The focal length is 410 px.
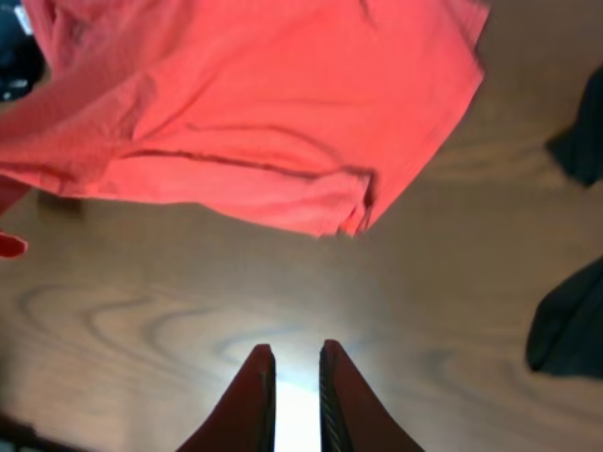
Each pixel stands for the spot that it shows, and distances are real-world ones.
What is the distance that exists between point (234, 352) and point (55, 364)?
0.843ft

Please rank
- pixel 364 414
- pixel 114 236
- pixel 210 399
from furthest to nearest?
pixel 114 236 → pixel 210 399 → pixel 364 414

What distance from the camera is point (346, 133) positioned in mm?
450

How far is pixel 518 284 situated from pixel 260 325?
10.99 inches

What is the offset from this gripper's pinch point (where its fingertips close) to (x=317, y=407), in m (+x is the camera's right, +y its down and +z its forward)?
(0.019, 0.164, 0.352)

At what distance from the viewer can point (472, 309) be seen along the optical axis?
0.42 m

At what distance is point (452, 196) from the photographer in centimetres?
44.2

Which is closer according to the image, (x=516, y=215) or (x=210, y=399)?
(x=516, y=215)

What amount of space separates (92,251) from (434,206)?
1.444ft

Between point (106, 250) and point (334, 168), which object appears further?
point (106, 250)

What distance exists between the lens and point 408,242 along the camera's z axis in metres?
0.45

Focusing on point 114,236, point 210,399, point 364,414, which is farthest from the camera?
point 114,236

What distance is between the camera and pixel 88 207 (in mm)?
553

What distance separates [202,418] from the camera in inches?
18.70

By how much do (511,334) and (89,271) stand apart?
1.684ft

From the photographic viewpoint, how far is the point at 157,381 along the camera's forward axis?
49.5 cm

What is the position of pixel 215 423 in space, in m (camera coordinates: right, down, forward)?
(-0.013, 0.029, 0.060)

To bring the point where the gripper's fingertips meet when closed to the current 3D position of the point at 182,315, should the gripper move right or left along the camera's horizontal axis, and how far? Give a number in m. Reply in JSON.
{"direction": "left", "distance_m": 0.144}

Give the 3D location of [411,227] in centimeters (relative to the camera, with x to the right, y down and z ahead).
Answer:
(12.0, 0.2, 44.8)

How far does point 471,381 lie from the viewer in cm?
41.4

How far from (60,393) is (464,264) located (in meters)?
0.53

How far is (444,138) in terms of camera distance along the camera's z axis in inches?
17.60

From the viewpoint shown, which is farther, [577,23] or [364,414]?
[577,23]

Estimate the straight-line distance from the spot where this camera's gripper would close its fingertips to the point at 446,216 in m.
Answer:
0.38

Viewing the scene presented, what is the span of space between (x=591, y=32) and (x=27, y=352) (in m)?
0.79

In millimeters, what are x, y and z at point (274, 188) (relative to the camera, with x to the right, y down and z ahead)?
(-31, -42, 460)

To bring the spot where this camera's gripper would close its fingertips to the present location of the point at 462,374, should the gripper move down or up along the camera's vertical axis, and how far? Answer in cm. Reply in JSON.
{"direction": "down", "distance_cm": 11.7}
